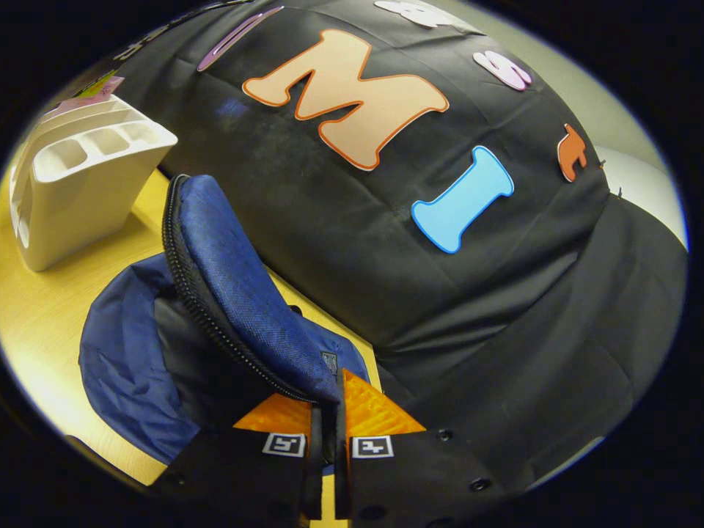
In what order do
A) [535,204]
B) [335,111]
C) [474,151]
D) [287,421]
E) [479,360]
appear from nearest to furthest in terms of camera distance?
1. [287,421]
2. [335,111]
3. [474,151]
4. [535,204]
5. [479,360]

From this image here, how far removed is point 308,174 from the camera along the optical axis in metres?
0.476

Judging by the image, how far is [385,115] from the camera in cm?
41.6

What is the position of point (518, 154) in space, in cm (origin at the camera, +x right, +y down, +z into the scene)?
(46.8, -34.9, 46.7)

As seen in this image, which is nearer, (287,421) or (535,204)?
(287,421)

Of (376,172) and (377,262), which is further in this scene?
(377,262)

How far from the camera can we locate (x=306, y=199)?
500mm

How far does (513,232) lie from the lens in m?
0.557

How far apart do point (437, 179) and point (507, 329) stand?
0.652 meters

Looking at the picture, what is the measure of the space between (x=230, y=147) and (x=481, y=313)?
867 mm

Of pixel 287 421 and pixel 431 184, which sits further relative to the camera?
pixel 431 184

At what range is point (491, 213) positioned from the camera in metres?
0.529

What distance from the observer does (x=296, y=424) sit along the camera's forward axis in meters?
0.075

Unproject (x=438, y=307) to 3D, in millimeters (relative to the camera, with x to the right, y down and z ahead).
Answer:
(248, 138, 628)

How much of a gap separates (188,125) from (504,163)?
828mm

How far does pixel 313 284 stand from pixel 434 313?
0.353m

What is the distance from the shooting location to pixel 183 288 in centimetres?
7.4

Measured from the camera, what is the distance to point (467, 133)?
1.451 feet

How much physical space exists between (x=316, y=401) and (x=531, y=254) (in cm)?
77.5

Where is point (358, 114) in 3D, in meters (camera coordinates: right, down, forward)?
(0.020, -0.367, 0.413)

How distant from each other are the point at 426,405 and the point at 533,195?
0.887m

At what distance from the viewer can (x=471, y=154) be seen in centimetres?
46.6

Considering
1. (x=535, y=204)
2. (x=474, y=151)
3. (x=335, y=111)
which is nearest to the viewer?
(x=335, y=111)
